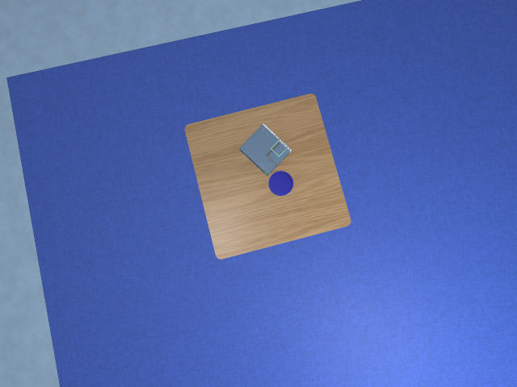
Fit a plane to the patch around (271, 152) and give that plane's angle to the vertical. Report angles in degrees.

around 90 deg

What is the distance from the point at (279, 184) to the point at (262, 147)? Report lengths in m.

around 0.09m

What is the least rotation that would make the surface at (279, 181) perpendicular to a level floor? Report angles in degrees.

around 90 deg

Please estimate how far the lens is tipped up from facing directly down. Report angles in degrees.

around 5 deg

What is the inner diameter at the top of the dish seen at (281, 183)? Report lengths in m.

around 0.05m

